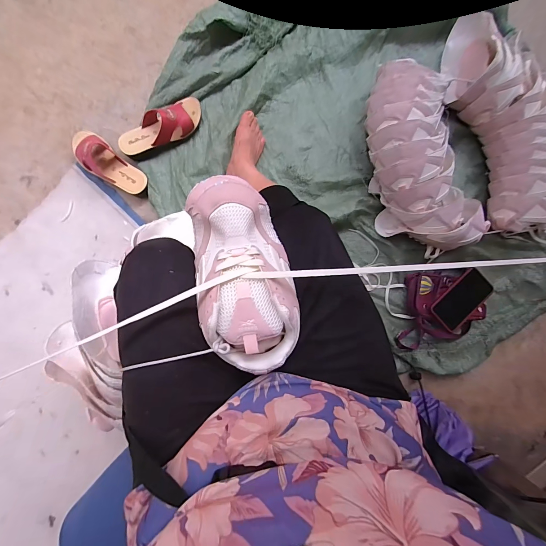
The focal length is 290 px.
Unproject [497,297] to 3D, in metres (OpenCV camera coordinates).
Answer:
(0.592, 0.066, 0.766)

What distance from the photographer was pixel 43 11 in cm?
78.5

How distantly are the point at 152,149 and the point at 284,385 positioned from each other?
2.241 feet

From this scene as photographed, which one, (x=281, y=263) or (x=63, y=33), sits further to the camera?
(x=63, y=33)

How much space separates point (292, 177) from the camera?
746 millimetres

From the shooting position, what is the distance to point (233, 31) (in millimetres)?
752

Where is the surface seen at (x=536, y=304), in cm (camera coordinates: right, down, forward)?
(69.6, 8.4, 76.6)

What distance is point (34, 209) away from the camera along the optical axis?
0.747 metres

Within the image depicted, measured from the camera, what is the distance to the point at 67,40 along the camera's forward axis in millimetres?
783

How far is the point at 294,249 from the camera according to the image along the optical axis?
0.413m

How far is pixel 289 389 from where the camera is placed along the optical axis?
14.02 inches

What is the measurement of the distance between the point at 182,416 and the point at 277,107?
75.8cm

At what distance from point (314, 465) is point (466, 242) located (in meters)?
0.655

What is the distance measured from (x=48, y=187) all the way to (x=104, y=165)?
6.36 inches

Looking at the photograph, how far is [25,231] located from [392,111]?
0.934 m

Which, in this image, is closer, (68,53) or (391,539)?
(391,539)

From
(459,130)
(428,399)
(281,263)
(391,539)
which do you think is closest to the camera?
(391,539)

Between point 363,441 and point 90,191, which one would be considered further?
point 90,191

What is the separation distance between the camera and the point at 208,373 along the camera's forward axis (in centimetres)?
35.8

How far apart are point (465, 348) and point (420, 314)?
0.159 m

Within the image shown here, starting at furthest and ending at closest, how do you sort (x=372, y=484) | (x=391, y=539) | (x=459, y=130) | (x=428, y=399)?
(x=459, y=130)
(x=428, y=399)
(x=372, y=484)
(x=391, y=539)

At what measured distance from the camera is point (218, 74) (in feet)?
2.452

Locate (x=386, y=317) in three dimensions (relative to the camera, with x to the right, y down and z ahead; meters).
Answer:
(0.293, 0.114, 0.750)
